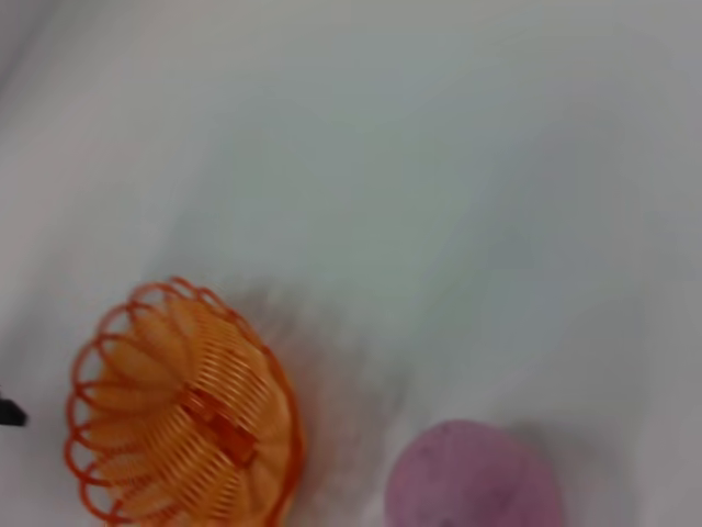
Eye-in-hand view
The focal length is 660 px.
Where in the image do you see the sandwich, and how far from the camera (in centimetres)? There isn't a sandwich in this view.
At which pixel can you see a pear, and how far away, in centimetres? I don't see a pear.
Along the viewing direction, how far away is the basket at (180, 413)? 37.3 cm
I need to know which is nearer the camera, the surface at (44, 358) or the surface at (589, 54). The surface at (589, 54)
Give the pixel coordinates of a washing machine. This image doesn't seem to have a washing machine in it.
